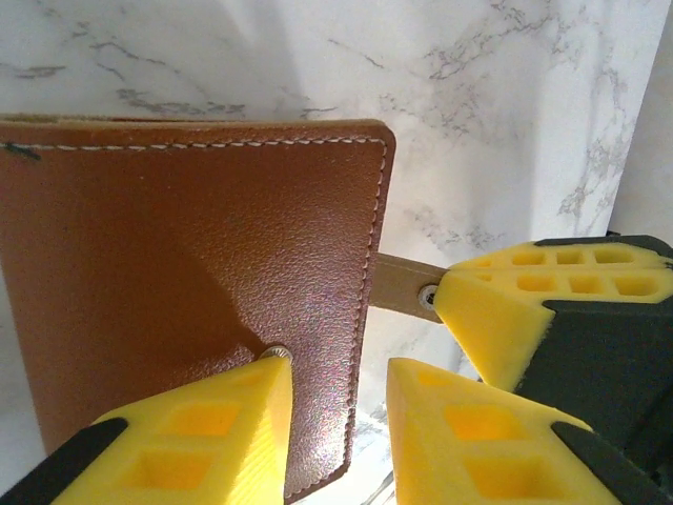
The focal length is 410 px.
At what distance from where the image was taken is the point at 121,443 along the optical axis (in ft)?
0.19

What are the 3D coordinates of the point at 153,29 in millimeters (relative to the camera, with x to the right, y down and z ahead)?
(-37, -45, 84)

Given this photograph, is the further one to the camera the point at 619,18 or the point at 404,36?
the point at 619,18

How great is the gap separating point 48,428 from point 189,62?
0.08 metres

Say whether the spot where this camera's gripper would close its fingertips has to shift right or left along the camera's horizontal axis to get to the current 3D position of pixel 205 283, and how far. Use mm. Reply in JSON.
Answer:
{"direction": "left", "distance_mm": 25}

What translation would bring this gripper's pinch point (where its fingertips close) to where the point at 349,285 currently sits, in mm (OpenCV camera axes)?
(3, -21, 8)

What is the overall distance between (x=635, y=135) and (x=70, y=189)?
585 mm

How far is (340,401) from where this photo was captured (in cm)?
11.0

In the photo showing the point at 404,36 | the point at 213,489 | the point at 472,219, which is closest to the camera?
the point at 213,489

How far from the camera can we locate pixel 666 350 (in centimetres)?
9.7

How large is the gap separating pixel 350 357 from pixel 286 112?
68 millimetres

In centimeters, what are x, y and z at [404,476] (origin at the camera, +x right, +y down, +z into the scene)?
(1.3, 4.1, 7.5)

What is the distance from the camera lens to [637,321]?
9.7cm

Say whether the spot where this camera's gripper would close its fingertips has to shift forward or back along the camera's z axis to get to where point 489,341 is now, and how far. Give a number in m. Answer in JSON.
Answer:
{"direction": "forward", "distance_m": 0.025}

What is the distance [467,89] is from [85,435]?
174 millimetres

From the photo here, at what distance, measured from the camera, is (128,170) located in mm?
63

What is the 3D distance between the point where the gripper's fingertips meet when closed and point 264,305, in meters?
0.03

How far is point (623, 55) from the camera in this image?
1.016 ft

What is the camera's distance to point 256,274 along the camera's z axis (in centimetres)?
8.1

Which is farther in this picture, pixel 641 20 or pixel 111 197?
pixel 641 20

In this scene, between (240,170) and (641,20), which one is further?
(641,20)

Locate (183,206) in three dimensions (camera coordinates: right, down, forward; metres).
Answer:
(-0.025, -0.007, 0.068)

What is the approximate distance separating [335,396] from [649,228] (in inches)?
22.09

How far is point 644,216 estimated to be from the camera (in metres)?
0.50

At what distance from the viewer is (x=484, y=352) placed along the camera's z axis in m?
0.12

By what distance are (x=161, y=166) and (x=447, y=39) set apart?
0.13 meters

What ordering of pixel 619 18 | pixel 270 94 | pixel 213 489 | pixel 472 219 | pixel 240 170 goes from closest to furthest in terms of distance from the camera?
pixel 213 489 → pixel 240 170 → pixel 270 94 → pixel 472 219 → pixel 619 18
